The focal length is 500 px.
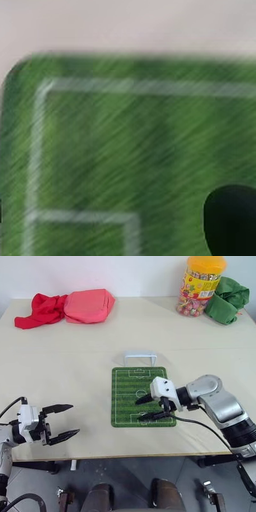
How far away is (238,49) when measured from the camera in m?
0.187

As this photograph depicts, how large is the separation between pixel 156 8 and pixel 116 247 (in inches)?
3.85

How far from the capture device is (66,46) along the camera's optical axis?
0.185m

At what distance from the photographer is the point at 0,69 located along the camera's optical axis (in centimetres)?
17.8

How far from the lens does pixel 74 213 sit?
5.82 inches

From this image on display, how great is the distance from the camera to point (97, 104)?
16.9cm

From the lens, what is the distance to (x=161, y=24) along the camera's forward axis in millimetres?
192

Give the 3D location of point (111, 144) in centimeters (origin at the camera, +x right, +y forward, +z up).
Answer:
(-0.5, 16.1, -0.5)

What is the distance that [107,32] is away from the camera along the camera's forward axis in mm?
189

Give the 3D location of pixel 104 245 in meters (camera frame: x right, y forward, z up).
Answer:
(-0.007, 0.143, -0.034)

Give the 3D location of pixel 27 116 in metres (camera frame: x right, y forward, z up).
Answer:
(-0.033, 0.165, 0.004)

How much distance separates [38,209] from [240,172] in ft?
0.205

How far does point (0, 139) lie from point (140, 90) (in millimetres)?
50

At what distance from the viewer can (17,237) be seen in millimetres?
143

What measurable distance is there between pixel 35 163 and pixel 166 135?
4.3cm

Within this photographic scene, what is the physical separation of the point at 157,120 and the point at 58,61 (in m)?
0.041

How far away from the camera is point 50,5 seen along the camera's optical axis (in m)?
0.197
